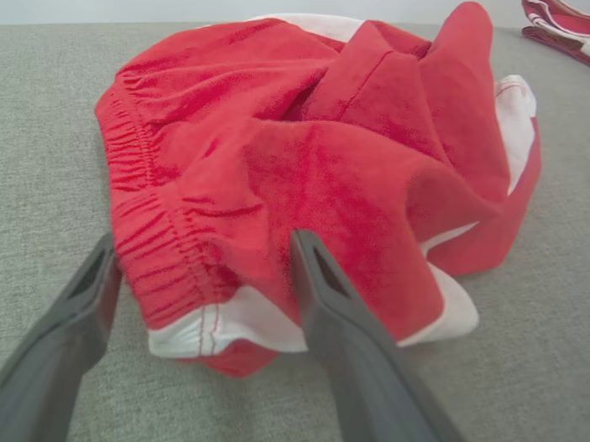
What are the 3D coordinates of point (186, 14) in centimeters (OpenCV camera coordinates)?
(-14.8, -28.7, 55.6)

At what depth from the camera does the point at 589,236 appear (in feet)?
0.877

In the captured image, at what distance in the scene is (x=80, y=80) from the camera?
0.252m

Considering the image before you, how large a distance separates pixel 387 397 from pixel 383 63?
159mm

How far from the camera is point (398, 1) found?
0.695 m

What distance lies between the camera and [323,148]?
147mm

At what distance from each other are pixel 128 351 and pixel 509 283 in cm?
18.2

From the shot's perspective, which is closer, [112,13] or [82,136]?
[82,136]

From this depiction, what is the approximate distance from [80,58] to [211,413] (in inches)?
10.52

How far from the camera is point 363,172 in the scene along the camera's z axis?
14.2 centimetres

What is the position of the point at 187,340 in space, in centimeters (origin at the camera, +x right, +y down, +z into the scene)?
(-2.9, 3.2, 10.7)

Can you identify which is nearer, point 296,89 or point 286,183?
point 286,183

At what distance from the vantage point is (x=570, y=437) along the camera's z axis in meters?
0.179

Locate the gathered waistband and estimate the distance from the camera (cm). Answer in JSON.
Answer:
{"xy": [156, 247], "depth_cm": 10.2}

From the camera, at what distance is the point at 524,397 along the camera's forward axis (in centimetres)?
18.3

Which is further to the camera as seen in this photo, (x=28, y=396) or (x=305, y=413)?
(x=305, y=413)

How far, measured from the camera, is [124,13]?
1.704 feet
